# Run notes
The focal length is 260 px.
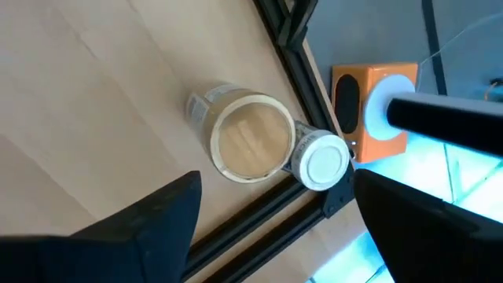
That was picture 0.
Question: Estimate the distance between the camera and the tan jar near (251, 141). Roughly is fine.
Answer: That's 176 mm.

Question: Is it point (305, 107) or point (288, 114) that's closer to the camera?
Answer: The nearer one is point (288, 114).

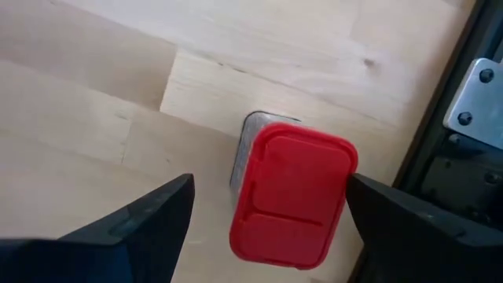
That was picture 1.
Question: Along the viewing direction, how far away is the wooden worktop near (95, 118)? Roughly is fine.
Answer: I'd say 183 mm.

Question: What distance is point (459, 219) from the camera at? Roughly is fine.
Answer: Roughly 69 mm.

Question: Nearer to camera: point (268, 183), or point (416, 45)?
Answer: Pretty sure it's point (268, 183).

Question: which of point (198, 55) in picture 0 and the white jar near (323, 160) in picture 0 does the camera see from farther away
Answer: Point (198, 55) in picture 0 is the farther one.

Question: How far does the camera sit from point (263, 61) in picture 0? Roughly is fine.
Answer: That's 265 mm.

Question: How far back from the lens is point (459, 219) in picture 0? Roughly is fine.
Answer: Looks like 67 mm.

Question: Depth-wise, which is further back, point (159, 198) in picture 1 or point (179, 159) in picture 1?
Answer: Probably point (179, 159) in picture 1.

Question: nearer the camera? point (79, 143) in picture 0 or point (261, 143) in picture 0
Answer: Point (261, 143) in picture 0 is closer.

